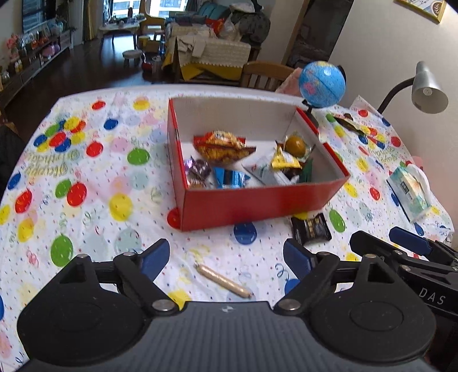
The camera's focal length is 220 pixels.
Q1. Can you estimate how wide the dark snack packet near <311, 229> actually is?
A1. roughly 4.1 cm

